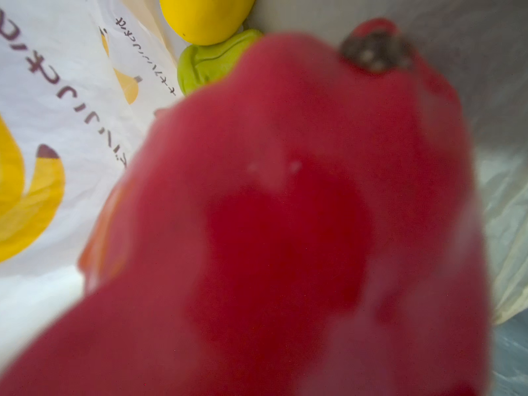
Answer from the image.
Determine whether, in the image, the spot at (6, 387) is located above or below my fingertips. In the image, the spot at (6, 387) is below the fingertips.
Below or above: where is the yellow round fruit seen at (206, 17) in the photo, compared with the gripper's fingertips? In the photo, the yellow round fruit seen at (206, 17) is above the gripper's fingertips.
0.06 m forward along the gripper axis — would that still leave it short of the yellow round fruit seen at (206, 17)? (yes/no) yes
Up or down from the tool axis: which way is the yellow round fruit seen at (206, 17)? To aim directly at the yellow round fruit seen at (206, 17), the end effector must shift, in its own frame, up.
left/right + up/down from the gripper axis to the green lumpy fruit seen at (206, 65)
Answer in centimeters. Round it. To line the gripper up with the green lumpy fruit seen at (206, 65) in its own frame, it should move 3 cm to the left and 9 cm up.
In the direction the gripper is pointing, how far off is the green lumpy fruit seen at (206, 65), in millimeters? The green lumpy fruit seen at (206, 65) is 147 mm ahead.
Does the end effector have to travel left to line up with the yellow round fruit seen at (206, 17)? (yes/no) yes
